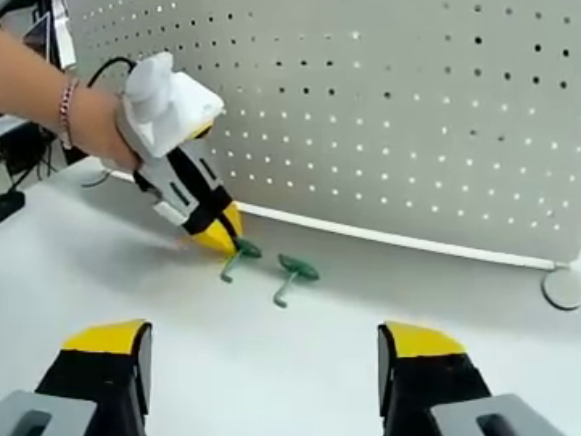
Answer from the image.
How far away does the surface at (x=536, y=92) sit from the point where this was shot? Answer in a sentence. It's 206 millimeters away.
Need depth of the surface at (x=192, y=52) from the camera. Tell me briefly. 336 millimeters from the camera.
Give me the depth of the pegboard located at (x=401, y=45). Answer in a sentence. Its depth is about 241 millimeters.
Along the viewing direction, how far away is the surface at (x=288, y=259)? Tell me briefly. Close to 316 millimeters.
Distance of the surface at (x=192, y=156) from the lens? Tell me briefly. Depth: 320 millimeters.
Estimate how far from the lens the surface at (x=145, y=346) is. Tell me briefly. About 96 millimeters from the camera.
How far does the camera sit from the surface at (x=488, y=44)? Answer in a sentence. I'd say 207 millimeters.
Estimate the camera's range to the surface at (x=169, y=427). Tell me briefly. Somewhere near 192 millimeters.
